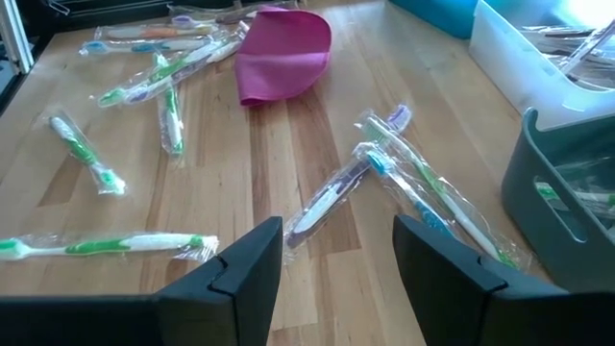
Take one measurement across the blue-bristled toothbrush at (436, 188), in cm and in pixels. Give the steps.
Physical size ≈ 18.1 cm
Opposite edges: (365, 119), (516, 266)
Size in pixels = √((516 − 365)² + (266 − 119)²) = 211 px
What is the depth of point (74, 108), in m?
0.384
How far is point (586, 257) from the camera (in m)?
0.184
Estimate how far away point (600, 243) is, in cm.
17.1
